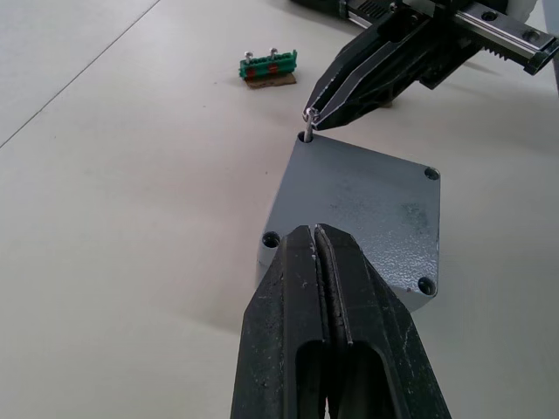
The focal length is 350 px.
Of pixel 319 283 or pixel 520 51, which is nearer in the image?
pixel 319 283

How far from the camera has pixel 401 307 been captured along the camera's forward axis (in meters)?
0.065

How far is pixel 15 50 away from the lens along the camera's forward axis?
0.281 m

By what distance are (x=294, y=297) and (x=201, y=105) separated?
228mm

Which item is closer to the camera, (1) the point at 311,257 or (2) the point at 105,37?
(1) the point at 311,257

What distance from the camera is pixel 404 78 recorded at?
163 millimetres

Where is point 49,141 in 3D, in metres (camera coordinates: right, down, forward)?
(-0.157, -0.046, 0.232)

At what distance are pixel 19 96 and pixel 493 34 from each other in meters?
0.306

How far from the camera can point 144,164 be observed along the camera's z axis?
0.746 ft

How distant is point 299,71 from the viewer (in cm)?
29.4

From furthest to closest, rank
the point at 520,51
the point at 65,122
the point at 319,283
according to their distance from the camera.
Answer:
the point at 65,122 → the point at 520,51 → the point at 319,283

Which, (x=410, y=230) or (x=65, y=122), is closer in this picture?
(x=410, y=230)

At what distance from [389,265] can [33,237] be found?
19.2 centimetres

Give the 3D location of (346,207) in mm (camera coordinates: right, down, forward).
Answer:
(29, -1, 152)

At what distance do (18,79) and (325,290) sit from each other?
0.310 meters

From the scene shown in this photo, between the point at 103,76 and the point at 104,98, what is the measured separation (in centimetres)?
2.7

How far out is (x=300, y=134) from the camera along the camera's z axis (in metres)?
0.172

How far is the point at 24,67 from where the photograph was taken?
0.271 meters

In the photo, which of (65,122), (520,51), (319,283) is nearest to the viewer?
(319,283)

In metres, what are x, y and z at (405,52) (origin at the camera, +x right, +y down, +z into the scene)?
(0.058, -0.072, 0.156)

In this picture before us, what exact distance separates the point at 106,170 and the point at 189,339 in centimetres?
12.5

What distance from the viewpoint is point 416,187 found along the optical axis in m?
0.161

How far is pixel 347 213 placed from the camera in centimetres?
15.0
